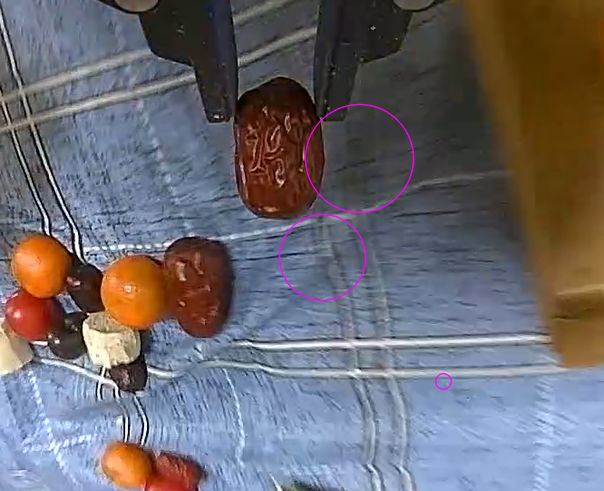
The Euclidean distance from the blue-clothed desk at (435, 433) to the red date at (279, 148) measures 18.2 centimetres.
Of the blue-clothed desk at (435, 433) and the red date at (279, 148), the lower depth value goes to the red date.
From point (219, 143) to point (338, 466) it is 16.9 centimetres.
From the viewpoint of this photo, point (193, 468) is 31.5 centimetres away.
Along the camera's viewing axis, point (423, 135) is 18.9 centimetres out.
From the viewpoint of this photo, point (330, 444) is 26.8 centimetres away.
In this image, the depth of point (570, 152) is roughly 17.5 centimetres.
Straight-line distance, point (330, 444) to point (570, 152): 17.9 centimetres.
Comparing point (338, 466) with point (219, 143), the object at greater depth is point (338, 466).
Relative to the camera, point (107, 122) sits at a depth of 22.6 centimetres.
